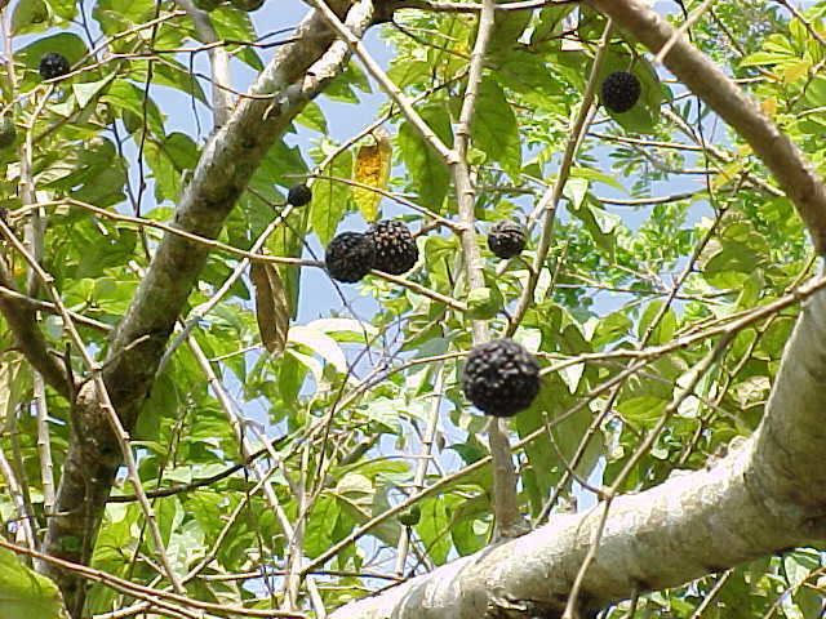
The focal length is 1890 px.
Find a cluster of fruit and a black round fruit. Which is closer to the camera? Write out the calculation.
Cluster of fruit: pixel (372, 252), depth ≈ 86.8 cm
Black round fruit: pixel (501, 378), depth ≈ 71.4 cm
Comparison: 71.4 < 86.8
Answer: black round fruit
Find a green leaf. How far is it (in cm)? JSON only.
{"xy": [426, 156], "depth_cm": 103.6}
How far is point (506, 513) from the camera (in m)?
0.792
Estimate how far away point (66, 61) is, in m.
1.088
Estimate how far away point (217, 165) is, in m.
1.001
